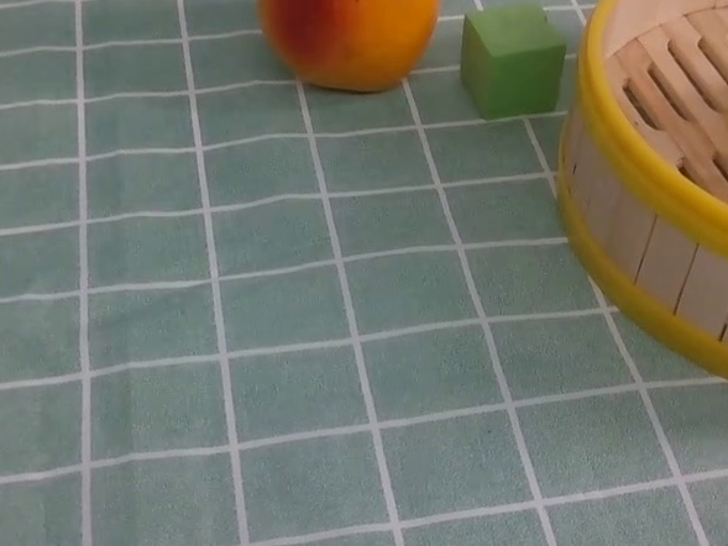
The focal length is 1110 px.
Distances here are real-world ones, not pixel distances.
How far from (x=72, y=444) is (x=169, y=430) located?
0.032m

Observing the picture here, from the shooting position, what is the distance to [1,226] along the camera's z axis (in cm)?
44.1

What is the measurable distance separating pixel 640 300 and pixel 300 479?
13.6 centimetres

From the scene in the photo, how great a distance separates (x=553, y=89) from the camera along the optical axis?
481mm

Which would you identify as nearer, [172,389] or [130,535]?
[130,535]

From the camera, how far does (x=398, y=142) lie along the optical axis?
475 mm

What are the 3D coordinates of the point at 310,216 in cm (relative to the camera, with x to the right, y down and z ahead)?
(-2.1, -2.2, 44.3)

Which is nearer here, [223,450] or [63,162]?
[223,450]

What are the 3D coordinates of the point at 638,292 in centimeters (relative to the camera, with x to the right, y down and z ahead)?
(9.7, 0.7, 39.3)

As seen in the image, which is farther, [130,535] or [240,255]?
[240,255]

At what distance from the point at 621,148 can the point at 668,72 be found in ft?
0.339

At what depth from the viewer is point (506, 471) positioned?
35.9 cm

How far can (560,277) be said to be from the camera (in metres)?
0.420

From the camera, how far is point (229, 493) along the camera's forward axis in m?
0.354

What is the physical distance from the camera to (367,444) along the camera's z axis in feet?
1.204

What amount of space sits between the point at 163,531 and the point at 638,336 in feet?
0.589

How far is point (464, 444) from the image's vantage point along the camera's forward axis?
36.7cm

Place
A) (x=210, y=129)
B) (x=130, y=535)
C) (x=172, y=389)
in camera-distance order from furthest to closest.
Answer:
(x=210, y=129) → (x=172, y=389) → (x=130, y=535)

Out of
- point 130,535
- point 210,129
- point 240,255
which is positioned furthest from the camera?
point 210,129

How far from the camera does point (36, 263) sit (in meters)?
0.425

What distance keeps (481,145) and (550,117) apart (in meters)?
0.036

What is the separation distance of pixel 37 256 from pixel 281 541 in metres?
0.159

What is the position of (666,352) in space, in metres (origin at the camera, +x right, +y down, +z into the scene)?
(0.108, 0.028, 0.393)
